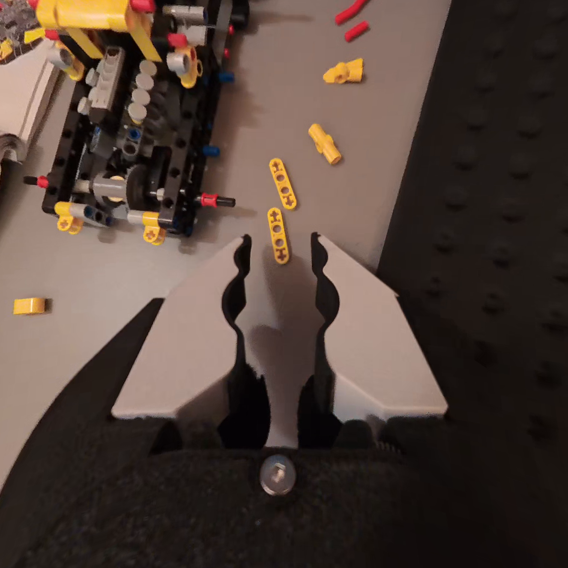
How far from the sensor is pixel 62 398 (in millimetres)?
67

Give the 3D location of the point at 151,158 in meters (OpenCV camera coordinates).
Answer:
(-0.072, -0.069, 0.159)

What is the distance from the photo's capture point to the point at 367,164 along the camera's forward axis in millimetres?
167

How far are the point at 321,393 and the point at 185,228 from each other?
118 mm

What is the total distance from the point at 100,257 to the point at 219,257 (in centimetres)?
10.3

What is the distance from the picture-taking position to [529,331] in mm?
127

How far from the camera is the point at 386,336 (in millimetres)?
81

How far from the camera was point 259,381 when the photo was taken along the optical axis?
160 mm

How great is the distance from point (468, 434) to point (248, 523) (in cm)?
4.4

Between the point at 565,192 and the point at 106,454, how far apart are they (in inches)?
7.42

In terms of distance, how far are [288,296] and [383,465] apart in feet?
0.373

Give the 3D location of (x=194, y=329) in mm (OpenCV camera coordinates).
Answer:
(-24, 12, 83)

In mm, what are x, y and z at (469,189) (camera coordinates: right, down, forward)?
(88, -46, 140)

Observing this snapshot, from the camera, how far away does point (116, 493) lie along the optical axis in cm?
5.0

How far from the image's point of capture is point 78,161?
0.161 metres

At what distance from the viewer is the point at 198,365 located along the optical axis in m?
0.074

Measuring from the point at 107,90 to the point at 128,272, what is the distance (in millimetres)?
91

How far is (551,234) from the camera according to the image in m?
0.130
